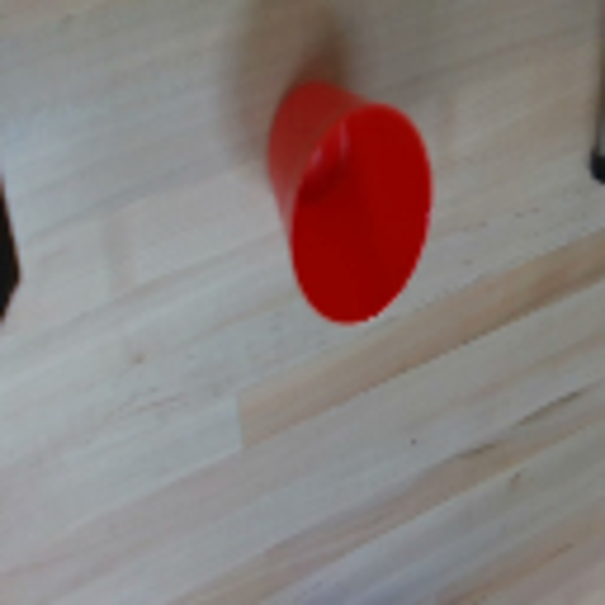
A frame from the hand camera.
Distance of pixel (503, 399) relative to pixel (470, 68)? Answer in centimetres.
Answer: About 20.8 centimetres
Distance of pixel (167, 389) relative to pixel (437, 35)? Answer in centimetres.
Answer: About 23.8 centimetres
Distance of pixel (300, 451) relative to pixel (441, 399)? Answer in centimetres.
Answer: About 11.8 centimetres
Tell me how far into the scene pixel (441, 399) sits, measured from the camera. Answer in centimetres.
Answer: About 45.9 centimetres
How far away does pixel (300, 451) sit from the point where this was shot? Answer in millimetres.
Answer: About 426 millimetres
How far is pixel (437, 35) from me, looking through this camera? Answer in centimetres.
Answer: About 36.4 centimetres
